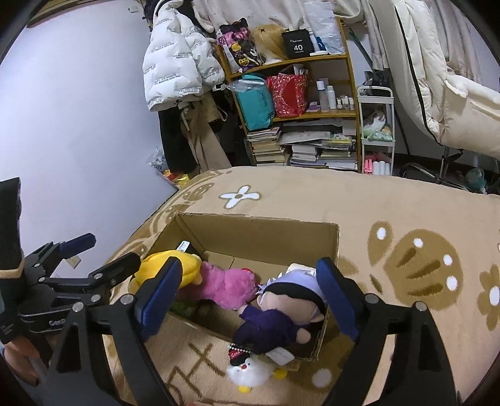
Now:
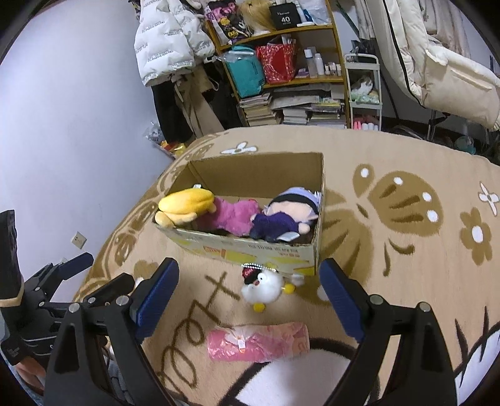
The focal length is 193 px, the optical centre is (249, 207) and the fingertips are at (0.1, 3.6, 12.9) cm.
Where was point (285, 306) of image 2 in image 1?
[274, 390]
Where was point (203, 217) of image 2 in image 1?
[187, 288]
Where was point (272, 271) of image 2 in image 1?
[262, 357]
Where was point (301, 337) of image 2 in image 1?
out of view
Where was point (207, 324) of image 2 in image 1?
[187, 393]
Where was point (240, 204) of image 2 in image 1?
[231, 273]
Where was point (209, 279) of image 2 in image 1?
[193, 348]
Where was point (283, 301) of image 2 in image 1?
[272, 385]
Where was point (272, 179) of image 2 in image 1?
[273, 246]
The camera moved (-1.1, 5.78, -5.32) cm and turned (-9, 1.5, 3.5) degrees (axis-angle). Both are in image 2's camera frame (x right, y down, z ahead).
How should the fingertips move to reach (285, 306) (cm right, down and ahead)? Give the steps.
Same point in image 1: (274, 390)
Lens distortion: too large to triangulate
Depth by eye ≈ 24.2 cm
Right of the camera ≈ 5.1 cm
Down from the camera ≈ 14.0 cm
From the fingertips = (right, down, depth) - fingertips = (5.1, 14.0, 24.2) - (0.1, 3.6, 12.9) = (5.0, 10.4, 11.3) cm
Between the fingers? no
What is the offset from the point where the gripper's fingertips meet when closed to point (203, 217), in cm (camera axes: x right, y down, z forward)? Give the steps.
Same point in image 1: (187, 288)
Lens distortion: too large to triangulate
Depth by eye ≈ 29.4 cm
Right of the camera ≈ -7.1 cm
Down from the camera ≈ 1.7 cm
From the fingertips = (right, down, depth) - fingertips = (-7.1, 1.7, 29.4) - (0.1, 3.6, 12.9) = (-7.2, -1.9, 16.5) cm
Between the fingers? no
